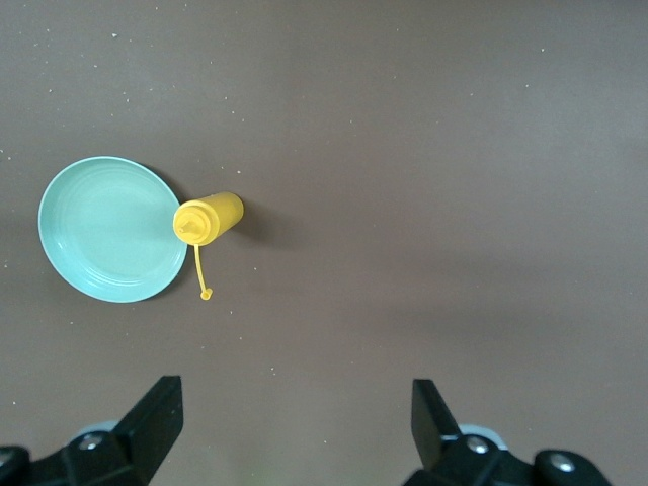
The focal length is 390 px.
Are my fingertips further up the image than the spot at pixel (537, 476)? Yes.
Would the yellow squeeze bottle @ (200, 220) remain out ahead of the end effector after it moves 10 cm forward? yes
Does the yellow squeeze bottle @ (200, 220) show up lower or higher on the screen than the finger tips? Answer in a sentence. In the image, the yellow squeeze bottle @ (200, 220) appears higher than the finger tips.
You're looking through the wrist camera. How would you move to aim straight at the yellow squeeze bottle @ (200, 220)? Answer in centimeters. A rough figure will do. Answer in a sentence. In the wrist camera view, aligning the jaws with the yellow squeeze bottle @ (200, 220) takes a move of 11 cm to the left and 6 cm up.
